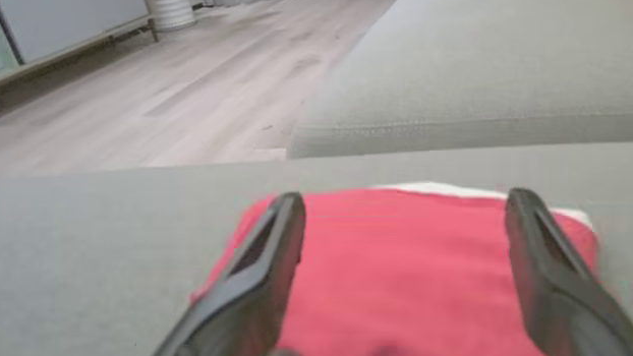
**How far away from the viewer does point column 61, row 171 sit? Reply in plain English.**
Depth: 159.8 cm.

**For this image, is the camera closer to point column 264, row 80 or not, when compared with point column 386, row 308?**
No

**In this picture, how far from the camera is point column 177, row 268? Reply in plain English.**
The camera is 32.7 cm from point column 177, row 268.

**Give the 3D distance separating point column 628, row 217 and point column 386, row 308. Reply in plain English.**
Somewhere around 18.4 cm.

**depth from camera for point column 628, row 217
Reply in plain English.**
Close to 27.3 cm.

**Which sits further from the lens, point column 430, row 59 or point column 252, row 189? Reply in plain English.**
That's point column 430, row 59.

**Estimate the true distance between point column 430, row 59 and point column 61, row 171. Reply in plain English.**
~130.0 cm

